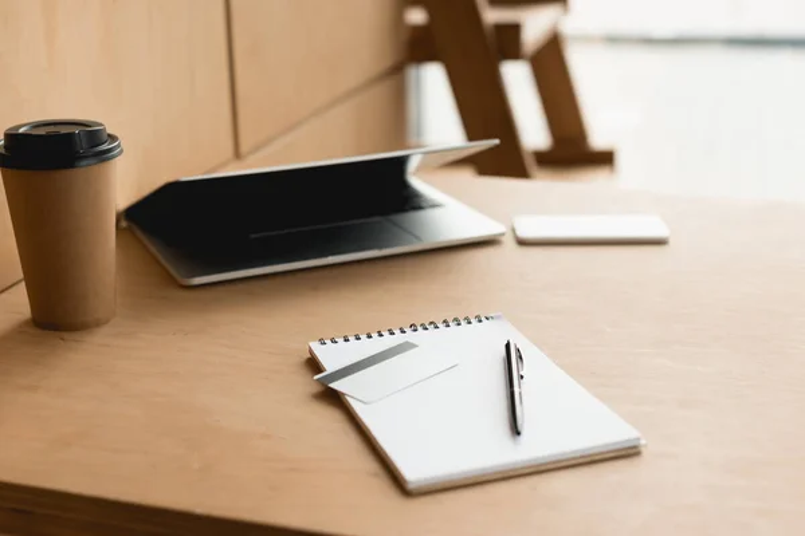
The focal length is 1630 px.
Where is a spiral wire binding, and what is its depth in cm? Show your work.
Location: (408, 328)
Edge pixels: (319, 342), (491, 316)
Apparent span = √((491 − 319)² + (342 − 316)²) = 174 px
Physical span ≈ 13.7 cm
Depth = focal length × physical span / apparent span = 1630 × 13.7 / 174 = 128.3 cm
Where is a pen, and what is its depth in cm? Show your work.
Location: (514, 386)
Edge pixels: (510, 339), (518, 434)
Apparent span = √((518 − 510)² + (434 − 339)²) = 95 px
Physical span ≈ 6.8 cm
Depth = focal length × physical span / apparent span = 1630 × 6.8 / 95 = 116.7 cm
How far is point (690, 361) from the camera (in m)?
1.221
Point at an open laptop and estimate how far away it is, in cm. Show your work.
Location: (305, 215)
Edge pixels: (136, 233), (498, 223)
Apparent span = √((498 − 136)² + (233 − 223)²) = 362 px
Physical span ≈ 32.5 cm
Depth = focal length × physical span / apparent span = 1630 × 32.5 / 362 = 146.3 cm
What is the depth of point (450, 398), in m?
1.158
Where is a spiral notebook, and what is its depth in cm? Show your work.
Location: (472, 405)
Edge pixels: (311, 354), (641, 445)
Apparent span = √((641 − 311)² + (445 − 354)²) = 342 px
Physical span ≈ 23.8 cm
Depth = focal length × physical span / apparent span = 1630 × 23.8 / 342 = 113.4 cm
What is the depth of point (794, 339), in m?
1.259
